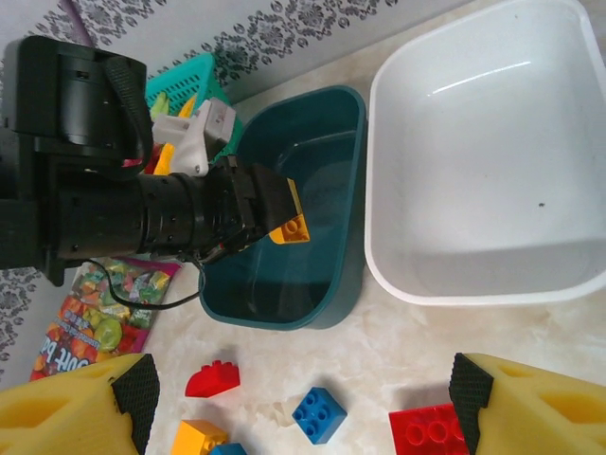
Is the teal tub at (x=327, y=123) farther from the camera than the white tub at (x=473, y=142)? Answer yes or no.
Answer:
yes
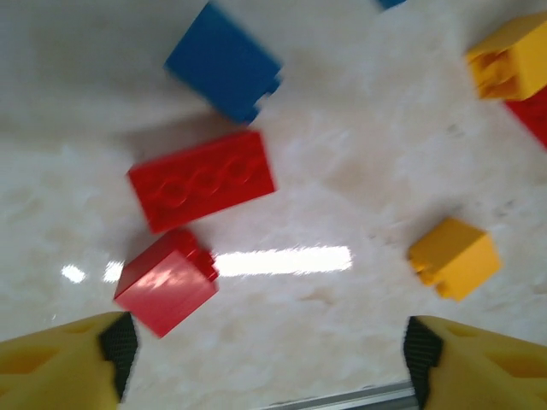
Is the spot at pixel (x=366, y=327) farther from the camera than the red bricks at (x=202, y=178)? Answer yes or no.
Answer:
yes
